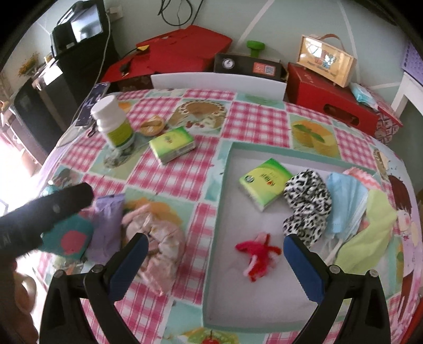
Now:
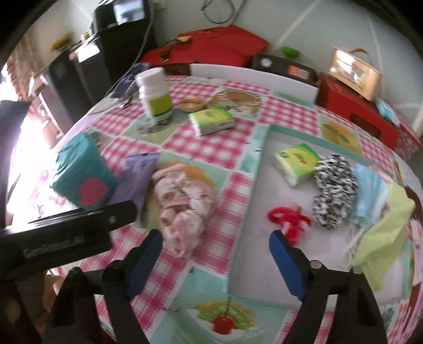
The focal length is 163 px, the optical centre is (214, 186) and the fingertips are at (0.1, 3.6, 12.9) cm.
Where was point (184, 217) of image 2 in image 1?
[156, 262]
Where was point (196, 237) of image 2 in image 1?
[170, 278]
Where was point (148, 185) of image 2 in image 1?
[120, 229]
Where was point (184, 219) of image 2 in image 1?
[156, 264]
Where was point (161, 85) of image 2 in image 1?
[116, 115]
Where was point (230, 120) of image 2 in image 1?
[191, 142]
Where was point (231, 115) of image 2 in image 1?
[191, 136]
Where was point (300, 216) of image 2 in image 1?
[268, 247]
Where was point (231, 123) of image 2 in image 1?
[192, 145]
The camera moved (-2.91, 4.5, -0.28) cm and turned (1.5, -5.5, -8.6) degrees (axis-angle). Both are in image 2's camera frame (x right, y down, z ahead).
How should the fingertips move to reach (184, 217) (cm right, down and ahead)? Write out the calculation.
Match in image 1: (156, 262)
Lens distortion: too large to triangulate
Estimated depth ≈ 15.7 cm
Right of the camera = (x - centre x) × depth / focal length = (184 - 214) × 15.7 / 163 = -2.9 cm
Down from the camera = (y - centre y) × depth / focal length = (217 - 186) × 15.7 / 163 = 3.0 cm
Offset = (right, down, depth) - fingertips = (-2.9, 3.0, 15.7) - (0.1, 3.6, 12.9) = (-3.0, -0.6, 2.8) cm
Between the fingers? no
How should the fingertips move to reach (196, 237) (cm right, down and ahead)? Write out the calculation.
Match in image 1: (170, 278)
Lens distortion: too large to triangulate
Estimated depth ≈ 15.3 cm
Right of the camera ≈ -1.8 cm
Down from the camera ≈ 4.9 cm
Offset = (right, down, depth) - fingertips = (-1.8, 4.9, 15.3) - (0.1, 3.6, 12.9) = (-1.9, 1.3, 2.4) cm
Between the fingers? no
